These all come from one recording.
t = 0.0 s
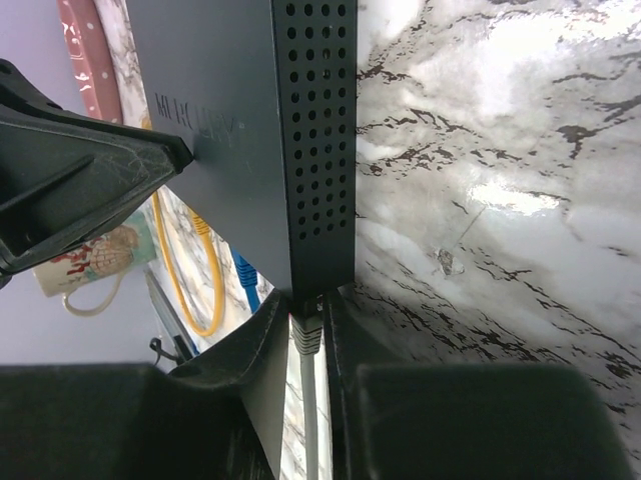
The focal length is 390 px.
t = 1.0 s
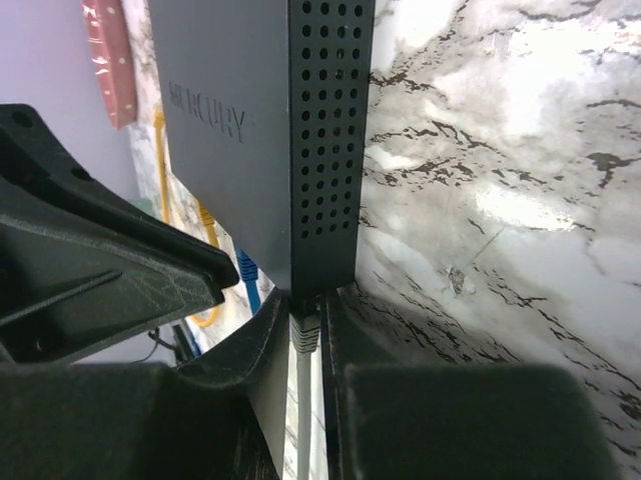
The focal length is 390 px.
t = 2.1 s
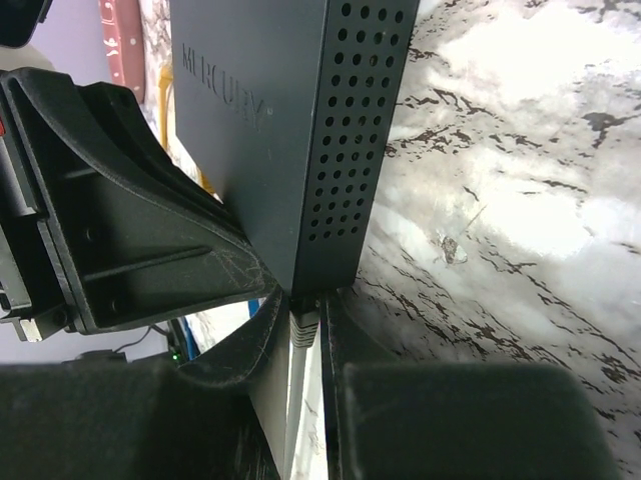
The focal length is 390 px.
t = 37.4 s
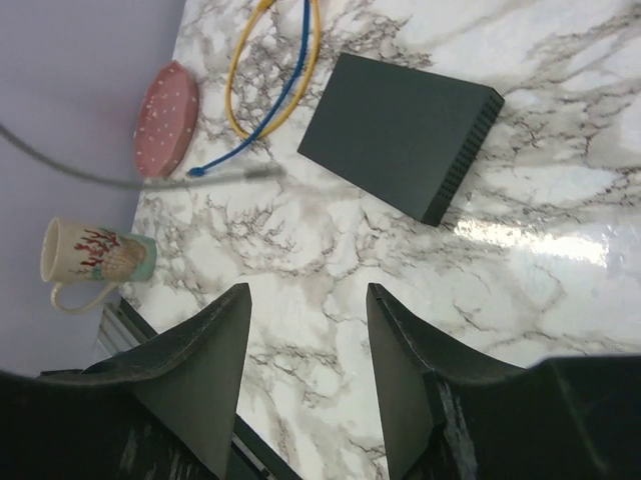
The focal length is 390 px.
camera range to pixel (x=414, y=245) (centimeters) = 30.4
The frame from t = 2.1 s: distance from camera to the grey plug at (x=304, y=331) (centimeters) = 14.4
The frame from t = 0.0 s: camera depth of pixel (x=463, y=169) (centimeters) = 8.9
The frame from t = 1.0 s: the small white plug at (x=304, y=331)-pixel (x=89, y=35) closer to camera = small white plug at (x=304, y=331)
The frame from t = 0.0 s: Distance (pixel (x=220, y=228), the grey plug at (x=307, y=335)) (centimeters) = 6.6
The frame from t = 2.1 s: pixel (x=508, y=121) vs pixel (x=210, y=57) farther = pixel (x=210, y=57)
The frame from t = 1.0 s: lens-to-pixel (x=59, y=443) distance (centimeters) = 3.0
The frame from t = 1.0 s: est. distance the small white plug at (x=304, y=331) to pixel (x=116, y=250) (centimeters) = 7.1
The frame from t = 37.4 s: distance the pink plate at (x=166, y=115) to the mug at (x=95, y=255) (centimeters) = 25.3
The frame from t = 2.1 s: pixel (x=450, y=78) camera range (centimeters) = 9.0
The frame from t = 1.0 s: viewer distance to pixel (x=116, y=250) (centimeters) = 13.4
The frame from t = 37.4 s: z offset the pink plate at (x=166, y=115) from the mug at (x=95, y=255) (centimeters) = 8.8
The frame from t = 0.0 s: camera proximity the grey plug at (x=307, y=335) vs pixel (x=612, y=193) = pixel (x=612, y=193)
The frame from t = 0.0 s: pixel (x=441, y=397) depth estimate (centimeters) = 3.2
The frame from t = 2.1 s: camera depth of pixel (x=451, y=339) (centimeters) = 10.3
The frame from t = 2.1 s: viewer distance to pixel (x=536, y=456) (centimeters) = 2.9
